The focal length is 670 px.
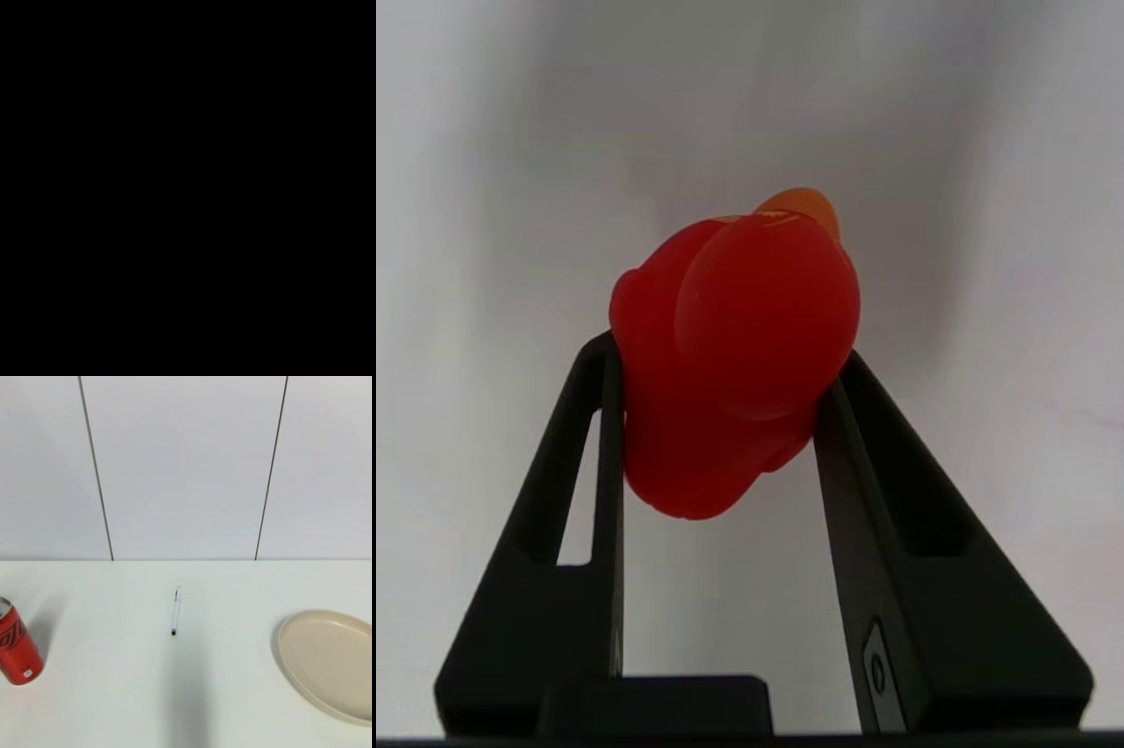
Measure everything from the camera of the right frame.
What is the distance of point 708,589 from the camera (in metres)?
0.17

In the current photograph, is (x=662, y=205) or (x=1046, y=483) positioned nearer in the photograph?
(x=662, y=205)

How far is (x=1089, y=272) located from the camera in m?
0.16

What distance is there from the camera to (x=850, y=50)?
148 millimetres

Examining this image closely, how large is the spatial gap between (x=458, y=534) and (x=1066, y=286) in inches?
6.10

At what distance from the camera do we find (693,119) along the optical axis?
147 millimetres

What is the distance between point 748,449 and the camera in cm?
11.1

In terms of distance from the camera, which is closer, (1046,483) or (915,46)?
(915,46)

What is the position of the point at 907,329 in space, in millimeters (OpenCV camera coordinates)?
(36, -10, 160)

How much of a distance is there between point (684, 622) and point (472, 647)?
0.11 m

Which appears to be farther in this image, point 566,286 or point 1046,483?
point 1046,483

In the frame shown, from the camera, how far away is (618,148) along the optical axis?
146 mm

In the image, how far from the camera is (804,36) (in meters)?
0.15

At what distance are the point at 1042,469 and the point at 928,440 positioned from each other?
29 mm

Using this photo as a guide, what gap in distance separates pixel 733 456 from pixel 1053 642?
0.06 m

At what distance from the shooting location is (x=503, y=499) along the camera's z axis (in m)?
0.16

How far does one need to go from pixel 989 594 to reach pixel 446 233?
13.0 centimetres

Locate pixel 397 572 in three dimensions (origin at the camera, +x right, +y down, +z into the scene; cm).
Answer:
(-8.8, 5.0, 15.6)

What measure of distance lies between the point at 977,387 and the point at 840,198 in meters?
0.06

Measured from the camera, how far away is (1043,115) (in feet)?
0.51

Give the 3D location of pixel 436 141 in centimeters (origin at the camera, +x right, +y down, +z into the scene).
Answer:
(-6.9, -5.1, 14.1)
